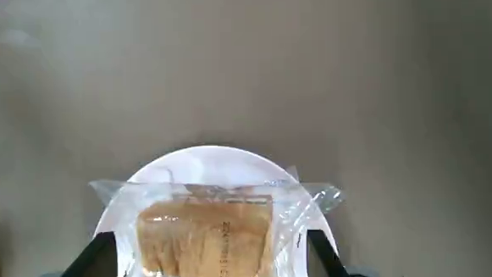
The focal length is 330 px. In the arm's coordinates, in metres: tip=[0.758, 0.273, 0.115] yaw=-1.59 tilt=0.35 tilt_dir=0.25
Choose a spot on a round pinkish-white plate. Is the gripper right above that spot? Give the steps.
Round pinkish-white plate: pixel (218, 165)
Going straight down, the gripper lands at: (223, 226)
Error right in the image ≈ -0.012 m
Error up in the image ≈ 0.040 m
Image right, in the arm's axes = (cos(yaw), sin(yaw)) = (cos(-1.59), sin(-1.59)) = (-0.019, -1.000)
Image up, in the arm's axes = (-sin(yaw), cos(yaw)) = (1.000, -0.019)
Move = error right × image right + error up × image up = -0.012 × (-0.019, -1.000) + 0.040 × (1.000, -0.019) = (0.040, 0.011) m
Target = tip + move = (0.758, 0.273) + (0.040, 0.011) = (0.798, 0.284) m
Distance to move = √(0.040² + 0.011²) = 0.041 m
Lined up (within 0.02 m)? 0.041 ≥ 0.02, so no
